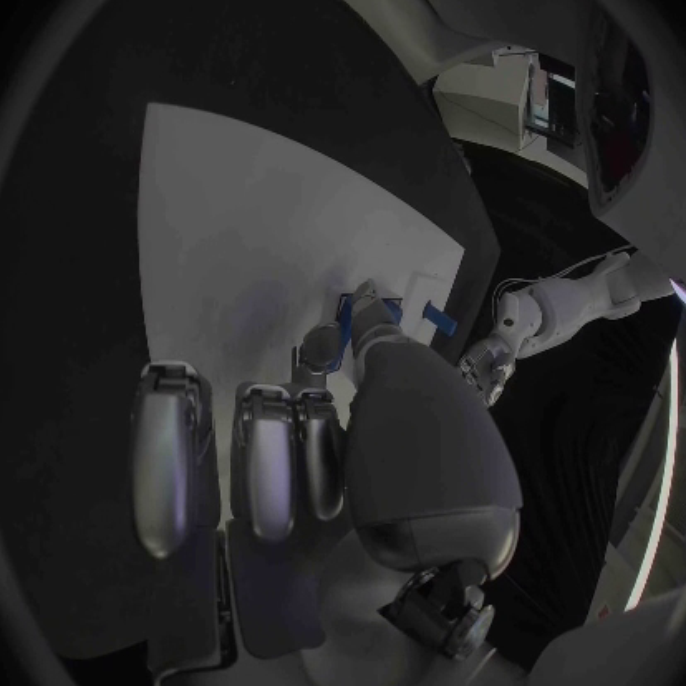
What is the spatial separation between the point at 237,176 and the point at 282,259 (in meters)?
0.049

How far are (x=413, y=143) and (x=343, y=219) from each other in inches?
3.82

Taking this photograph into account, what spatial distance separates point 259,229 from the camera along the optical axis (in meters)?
0.113

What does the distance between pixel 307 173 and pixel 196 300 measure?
86 mm

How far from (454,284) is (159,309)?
421mm

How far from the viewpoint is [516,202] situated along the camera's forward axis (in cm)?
95.4

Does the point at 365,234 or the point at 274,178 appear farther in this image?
the point at 365,234

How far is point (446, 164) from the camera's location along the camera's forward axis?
0.696 ft

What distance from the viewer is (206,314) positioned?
4.32 inches

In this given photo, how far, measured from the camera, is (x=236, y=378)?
0.462 ft

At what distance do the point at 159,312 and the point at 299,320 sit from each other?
0.308 feet

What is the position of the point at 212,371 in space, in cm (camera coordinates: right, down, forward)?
(-8.2, 1.4, 12.6)

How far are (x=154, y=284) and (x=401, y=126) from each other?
7.70 inches

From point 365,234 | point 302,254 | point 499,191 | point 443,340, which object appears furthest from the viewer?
point 499,191

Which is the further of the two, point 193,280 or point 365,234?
point 365,234

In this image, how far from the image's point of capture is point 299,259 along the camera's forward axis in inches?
5.51

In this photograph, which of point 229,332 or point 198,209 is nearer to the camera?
point 198,209

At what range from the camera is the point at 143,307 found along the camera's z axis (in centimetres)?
8.3

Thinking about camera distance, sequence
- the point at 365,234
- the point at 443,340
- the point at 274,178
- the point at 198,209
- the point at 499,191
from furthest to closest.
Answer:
the point at 499,191, the point at 443,340, the point at 365,234, the point at 274,178, the point at 198,209

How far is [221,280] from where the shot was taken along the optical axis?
0.109 metres

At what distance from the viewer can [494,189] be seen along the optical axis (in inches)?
40.14

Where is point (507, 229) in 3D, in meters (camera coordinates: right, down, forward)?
(0.918, -0.522, 0.995)

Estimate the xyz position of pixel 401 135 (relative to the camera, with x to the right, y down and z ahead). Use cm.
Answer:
(4.9, -14.0, 15.4)
